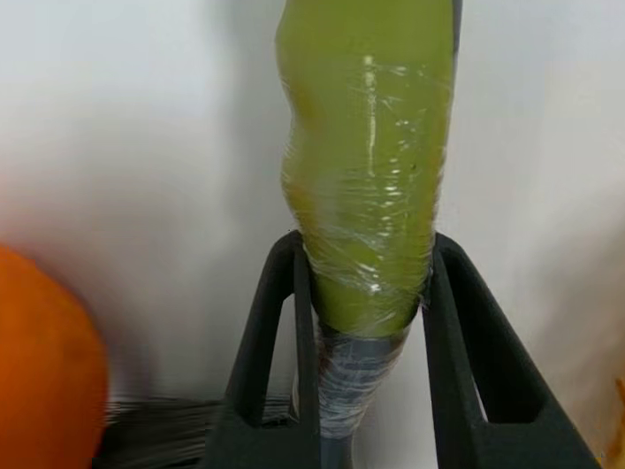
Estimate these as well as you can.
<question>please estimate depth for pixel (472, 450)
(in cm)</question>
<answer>I'd say 7.0 cm.</answer>
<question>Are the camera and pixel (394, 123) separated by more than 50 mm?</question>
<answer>Yep</answer>
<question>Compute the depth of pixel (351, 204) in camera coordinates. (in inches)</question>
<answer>Roughly 3.6 in from the viewpoint.</answer>
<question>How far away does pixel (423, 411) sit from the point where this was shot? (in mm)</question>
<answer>Roughly 171 mm.</answer>
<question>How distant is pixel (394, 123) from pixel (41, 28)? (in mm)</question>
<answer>Straight line: 97 mm.</answer>
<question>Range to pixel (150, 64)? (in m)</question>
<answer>Estimated at 0.138 m.</answer>
